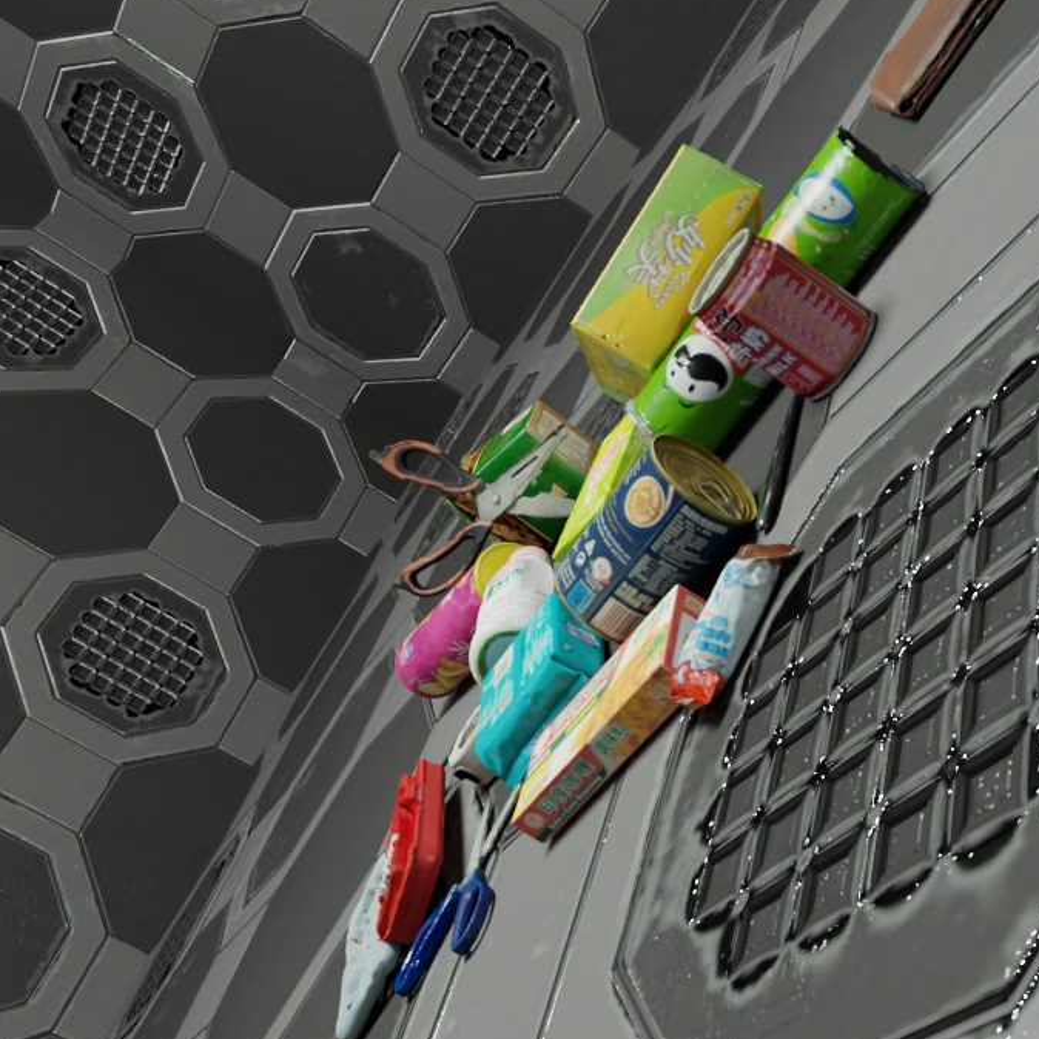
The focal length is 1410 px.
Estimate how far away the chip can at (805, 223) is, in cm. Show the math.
Edges: (874, 150), (651, 435)
Physical span across the view ≈ 24.1 cm
Apparent span = √((874 − 651)² + (435 − 150)²) = 362 px
Distance = focal length × physical span ÷ apparent span = 1410 × 24.1 ÷ 362 = 93.9 cm
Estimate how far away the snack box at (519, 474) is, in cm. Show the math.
Edges: (564, 418), (490, 533)
Physical span across the view ≈ 12.9 cm
Apparent span = √((564 − 490)² + (533 − 418)²) = 137 px
Distance = focal length × physical span ÷ apparent span = 1410 × 12.9 ÷ 137 = 132.8 cm
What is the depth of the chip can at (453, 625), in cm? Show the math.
Edges: (521, 546), (401, 684)
Physical span across the view ≈ 16.7 cm
Apparent span = √((521 − 401)² + (684 − 546)²) = 183 px
Distance = focal length × physical span ÷ apparent span = 1410 × 16.7 ÷ 183 = 128.7 cm
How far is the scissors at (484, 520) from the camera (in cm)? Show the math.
Edges: (378, 459), (551, 459)
Physical span across the view ≈ 15.6 cm
Apparent span = 551 − 378 = 173 px
Distance = focal length × physical span ÷ apparent span = 1410 × 15.6 ÷ 173 = 127.1 cm
